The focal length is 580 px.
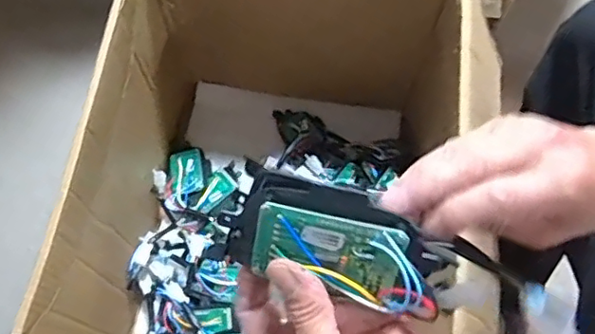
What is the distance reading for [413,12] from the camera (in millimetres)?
778

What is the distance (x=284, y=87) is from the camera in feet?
3.279

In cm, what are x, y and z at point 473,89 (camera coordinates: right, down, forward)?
(19.2, -8.4, 63.4)

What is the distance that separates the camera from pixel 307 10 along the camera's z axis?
2.652 feet

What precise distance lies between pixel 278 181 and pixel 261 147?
76.9 centimetres

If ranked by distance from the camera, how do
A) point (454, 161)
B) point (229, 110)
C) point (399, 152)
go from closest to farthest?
point (454, 161) → point (399, 152) → point (229, 110)

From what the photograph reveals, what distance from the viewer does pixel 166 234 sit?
88.0 centimetres

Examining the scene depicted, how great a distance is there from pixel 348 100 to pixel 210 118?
0.819ft

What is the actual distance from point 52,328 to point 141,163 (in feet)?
1.084

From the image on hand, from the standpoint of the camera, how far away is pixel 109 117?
2.184 feet

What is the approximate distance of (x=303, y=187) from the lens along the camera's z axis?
0.297m

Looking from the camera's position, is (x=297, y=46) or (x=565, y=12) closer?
(x=297, y=46)

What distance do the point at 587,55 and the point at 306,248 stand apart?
0.380 meters

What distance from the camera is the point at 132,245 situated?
0.823 metres

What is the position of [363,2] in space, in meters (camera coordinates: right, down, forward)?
(0.088, -0.218, 0.772)

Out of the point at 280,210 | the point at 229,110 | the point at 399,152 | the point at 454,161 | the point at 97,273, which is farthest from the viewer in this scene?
the point at 229,110

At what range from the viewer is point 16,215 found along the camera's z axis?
1.277 meters

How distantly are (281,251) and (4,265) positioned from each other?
1110 mm

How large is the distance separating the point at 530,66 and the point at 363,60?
453 mm

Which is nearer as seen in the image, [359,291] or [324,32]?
[359,291]

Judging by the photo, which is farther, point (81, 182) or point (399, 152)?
point (399, 152)

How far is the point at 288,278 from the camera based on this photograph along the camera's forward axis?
297 mm

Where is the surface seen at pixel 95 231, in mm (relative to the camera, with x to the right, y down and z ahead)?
(-236, 75, 679)
